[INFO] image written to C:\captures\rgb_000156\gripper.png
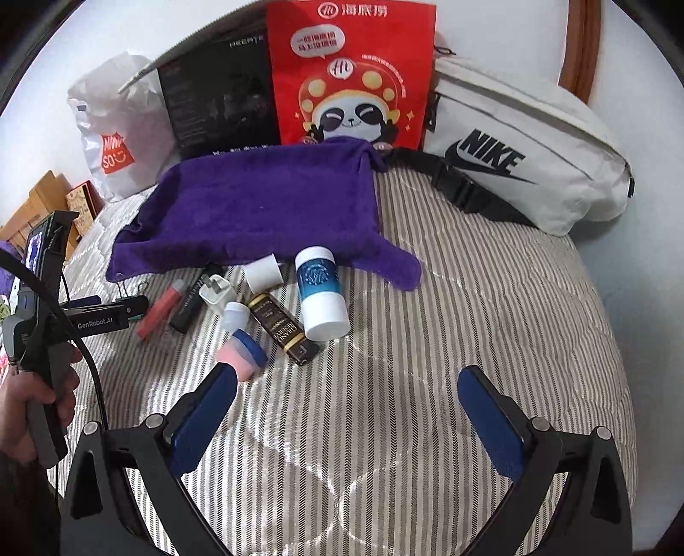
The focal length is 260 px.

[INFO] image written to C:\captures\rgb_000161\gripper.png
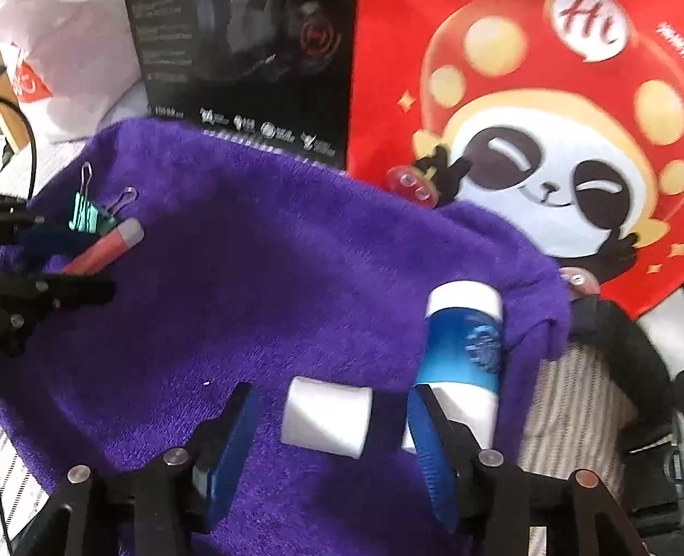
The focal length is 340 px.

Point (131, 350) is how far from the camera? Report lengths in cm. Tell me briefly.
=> Maybe 15.0 cm.
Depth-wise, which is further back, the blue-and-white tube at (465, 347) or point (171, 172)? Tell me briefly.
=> Point (171, 172) is deeper.
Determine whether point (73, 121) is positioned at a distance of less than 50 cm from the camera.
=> yes
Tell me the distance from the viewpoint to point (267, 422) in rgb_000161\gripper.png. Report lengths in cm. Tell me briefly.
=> The depth is 13.7 cm.
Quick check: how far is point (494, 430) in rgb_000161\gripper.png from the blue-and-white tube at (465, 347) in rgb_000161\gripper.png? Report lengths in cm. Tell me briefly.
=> That's roughly 3.6 cm.
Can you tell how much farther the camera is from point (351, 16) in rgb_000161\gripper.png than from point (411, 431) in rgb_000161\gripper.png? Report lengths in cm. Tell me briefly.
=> 3.6 cm, approximately.
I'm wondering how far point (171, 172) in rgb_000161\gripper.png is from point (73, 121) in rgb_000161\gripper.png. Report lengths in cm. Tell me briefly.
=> Roughly 17.4 cm in a straight line.
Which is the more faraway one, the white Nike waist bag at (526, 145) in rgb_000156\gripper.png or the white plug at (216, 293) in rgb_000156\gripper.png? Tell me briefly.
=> The white Nike waist bag is deeper.
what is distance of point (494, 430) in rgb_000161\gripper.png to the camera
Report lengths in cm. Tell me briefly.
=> 11.7 cm or so.
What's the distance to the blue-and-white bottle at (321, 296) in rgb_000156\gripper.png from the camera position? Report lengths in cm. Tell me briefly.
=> About 20.0 cm from the camera.
